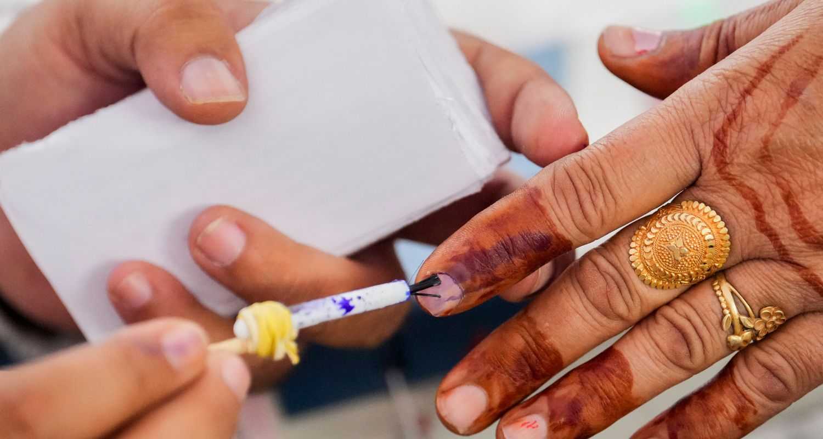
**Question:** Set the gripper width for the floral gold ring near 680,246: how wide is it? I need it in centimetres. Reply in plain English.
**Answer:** I'd estimate 2.3 centimeters.

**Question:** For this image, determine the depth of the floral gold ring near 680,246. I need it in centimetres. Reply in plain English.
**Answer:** The camera is 16.2 centimeters from the floral gold ring near 680,246.

